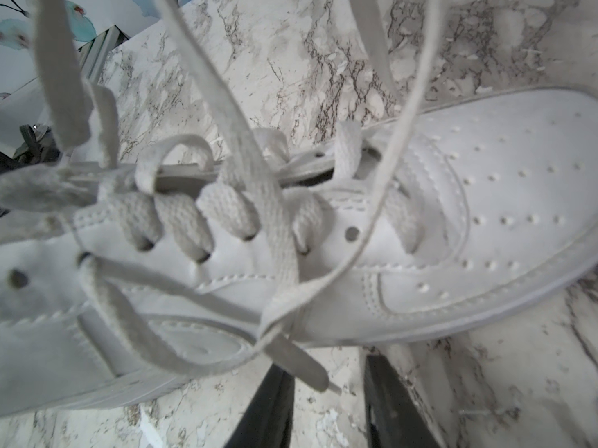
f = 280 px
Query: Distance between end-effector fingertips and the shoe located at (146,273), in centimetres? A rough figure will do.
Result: ~6 centimetres
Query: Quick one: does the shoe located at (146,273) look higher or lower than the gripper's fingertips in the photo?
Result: higher
